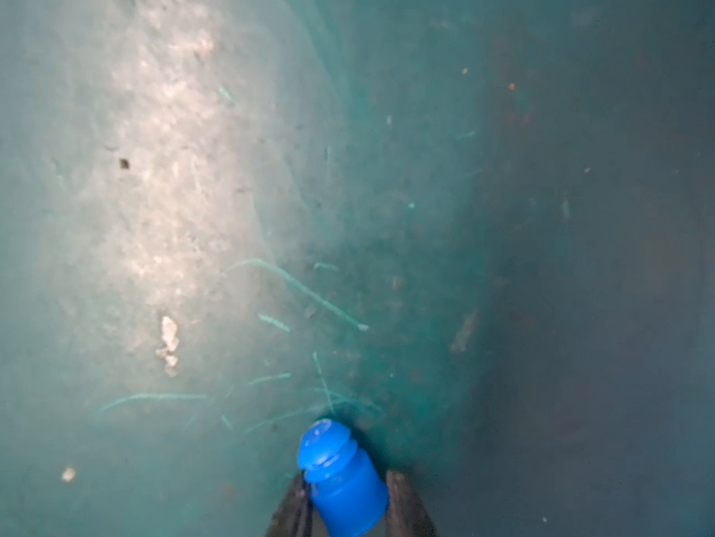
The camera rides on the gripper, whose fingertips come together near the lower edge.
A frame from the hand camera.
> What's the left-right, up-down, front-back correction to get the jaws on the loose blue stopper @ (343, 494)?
Right by 0 millimetres, up by 10 millimetres, back by 6 millimetres
